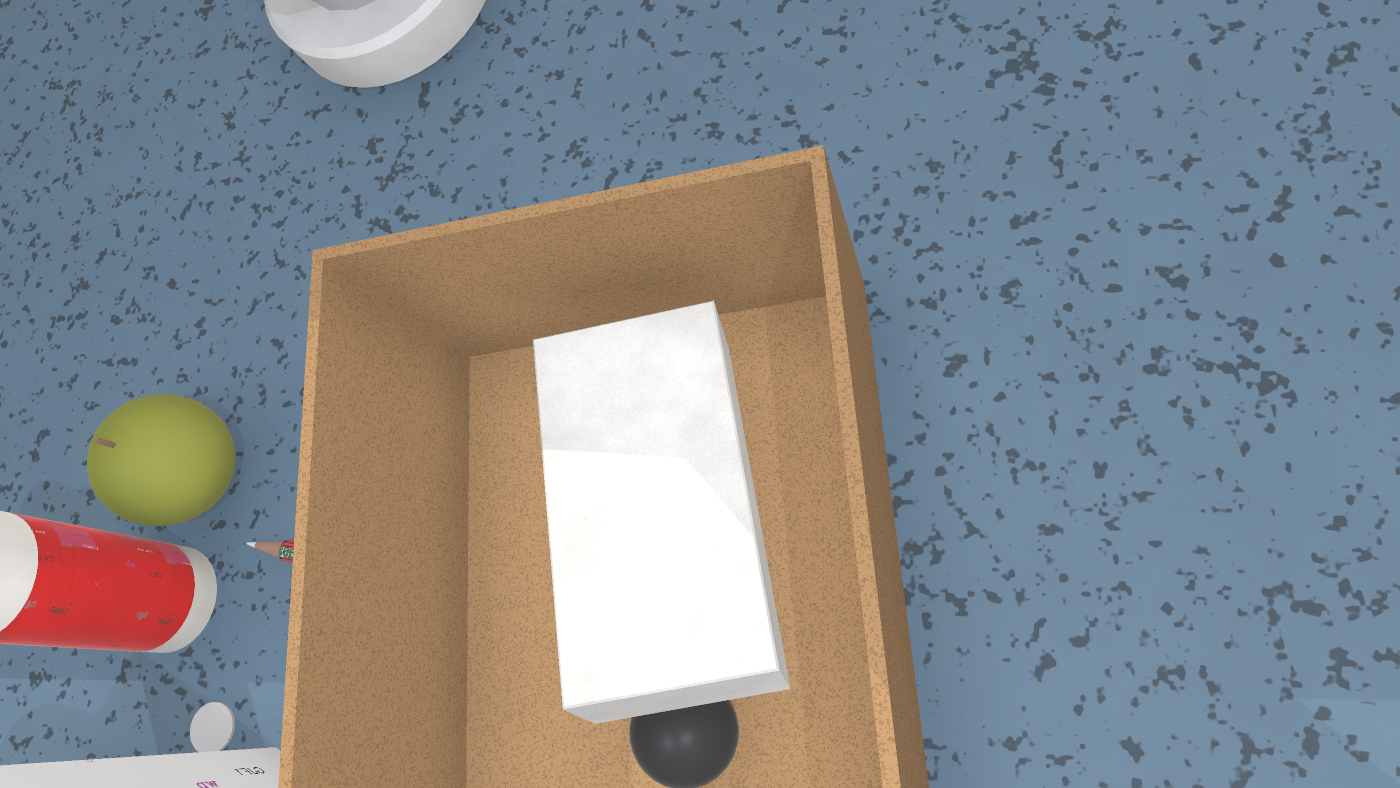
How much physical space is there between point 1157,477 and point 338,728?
0.322 m

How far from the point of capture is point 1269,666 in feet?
1.182

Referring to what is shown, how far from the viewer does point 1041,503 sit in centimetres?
39.8

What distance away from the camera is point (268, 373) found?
52.2cm

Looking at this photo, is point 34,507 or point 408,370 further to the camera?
point 34,507

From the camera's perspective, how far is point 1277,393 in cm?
38.6

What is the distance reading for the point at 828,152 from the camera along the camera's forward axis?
470 mm

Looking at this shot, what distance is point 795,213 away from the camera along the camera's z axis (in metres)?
0.370

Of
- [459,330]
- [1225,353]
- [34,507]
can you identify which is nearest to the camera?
[1225,353]

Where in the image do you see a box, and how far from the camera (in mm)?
(653,519), 357 mm

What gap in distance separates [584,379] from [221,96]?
36.1cm

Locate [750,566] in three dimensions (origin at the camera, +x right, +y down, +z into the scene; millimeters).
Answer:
(18, 60, 344)

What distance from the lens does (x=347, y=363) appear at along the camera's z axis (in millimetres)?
386

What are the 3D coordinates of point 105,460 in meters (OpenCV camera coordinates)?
(-0.276, 0.031, 0.459)

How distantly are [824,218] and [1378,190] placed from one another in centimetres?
24.4

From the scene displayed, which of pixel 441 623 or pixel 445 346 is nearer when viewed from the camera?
pixel 441 623

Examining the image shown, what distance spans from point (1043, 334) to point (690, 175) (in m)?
0.173

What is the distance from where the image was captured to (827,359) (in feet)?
1.434
